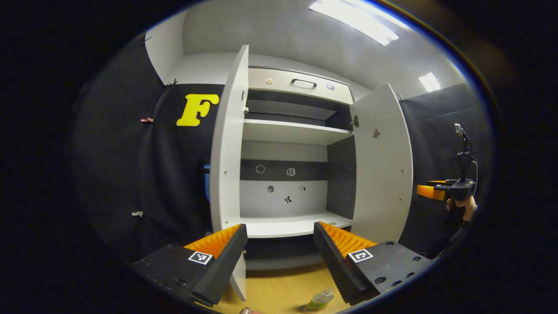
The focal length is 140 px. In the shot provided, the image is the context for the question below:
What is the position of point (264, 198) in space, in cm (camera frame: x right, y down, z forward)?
(-7.0, 23.8, 70.4)

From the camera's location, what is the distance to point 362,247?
7.2cm

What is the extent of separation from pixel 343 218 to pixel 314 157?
41.7cm

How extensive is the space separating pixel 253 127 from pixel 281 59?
1717 mm

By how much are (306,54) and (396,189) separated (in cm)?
204.1

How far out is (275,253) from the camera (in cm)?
54.5

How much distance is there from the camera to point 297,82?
0.522 meters

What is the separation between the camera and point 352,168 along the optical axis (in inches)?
22.15

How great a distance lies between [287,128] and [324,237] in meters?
0.493

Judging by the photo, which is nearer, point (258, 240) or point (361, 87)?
point (258, 240)

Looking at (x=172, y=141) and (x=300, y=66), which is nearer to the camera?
(x=172, y=141)

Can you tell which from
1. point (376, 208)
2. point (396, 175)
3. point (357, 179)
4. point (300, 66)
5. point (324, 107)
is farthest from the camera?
point (300, 66)

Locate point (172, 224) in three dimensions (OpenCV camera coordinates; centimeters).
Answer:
(-71.1, 50.4, 63.4)

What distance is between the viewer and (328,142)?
735 mm

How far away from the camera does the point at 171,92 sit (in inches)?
28.50

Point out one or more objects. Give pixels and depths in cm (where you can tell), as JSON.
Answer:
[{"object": "drawer", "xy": [300, 83], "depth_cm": 52.5}, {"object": "white cabinet", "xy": [287, 226], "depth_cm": 52.5}, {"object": "round coaster", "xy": [311, 310]}]

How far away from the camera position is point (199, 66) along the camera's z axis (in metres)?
0.922

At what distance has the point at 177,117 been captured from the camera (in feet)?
2.444
